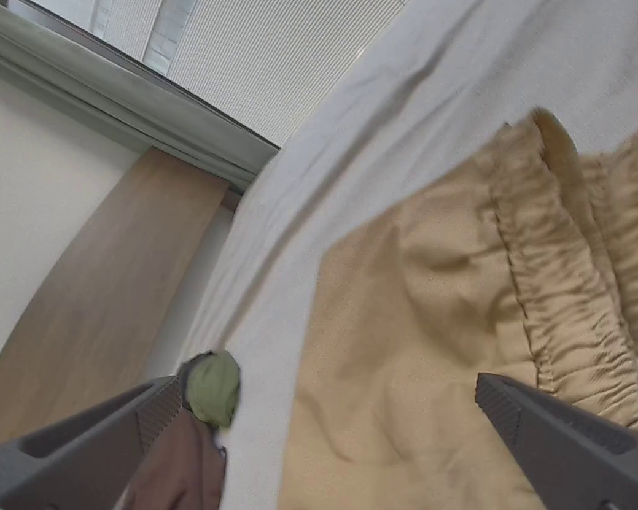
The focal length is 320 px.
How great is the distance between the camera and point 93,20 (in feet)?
3.067

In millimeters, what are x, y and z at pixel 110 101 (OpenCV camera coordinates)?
(-828, -582, 1029)

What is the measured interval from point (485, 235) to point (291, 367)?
0.251 meters

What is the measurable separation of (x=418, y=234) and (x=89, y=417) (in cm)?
15.8

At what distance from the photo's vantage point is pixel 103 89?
0.980 m

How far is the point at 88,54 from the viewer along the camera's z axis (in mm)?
908

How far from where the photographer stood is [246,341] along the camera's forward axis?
47.2 cm

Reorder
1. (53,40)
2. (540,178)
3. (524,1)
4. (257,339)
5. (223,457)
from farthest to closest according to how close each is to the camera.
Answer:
(53,40), (257,339), (223,457), (524,1), (540,178)

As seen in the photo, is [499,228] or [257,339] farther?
[257,339]

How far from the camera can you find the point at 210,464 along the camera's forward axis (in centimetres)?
35.1

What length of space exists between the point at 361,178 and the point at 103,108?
1.241 meters

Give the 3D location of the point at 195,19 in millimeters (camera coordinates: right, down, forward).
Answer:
(-450, -827, 912)

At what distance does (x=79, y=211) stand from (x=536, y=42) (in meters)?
1.332

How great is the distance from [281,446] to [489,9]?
52.8cm

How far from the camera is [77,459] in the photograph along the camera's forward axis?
0.161 ft

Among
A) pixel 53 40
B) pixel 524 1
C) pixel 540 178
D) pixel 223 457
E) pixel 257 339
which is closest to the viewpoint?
pixel 540 178

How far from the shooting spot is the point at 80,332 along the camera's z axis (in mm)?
802

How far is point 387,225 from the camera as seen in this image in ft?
0.720

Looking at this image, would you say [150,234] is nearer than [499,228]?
No

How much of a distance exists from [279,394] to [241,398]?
10.8cm

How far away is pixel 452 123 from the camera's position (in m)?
0.264

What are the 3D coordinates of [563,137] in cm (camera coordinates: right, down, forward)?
(10.1, -4.6, 10.4)

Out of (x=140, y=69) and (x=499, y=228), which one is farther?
(x=140, y=69)
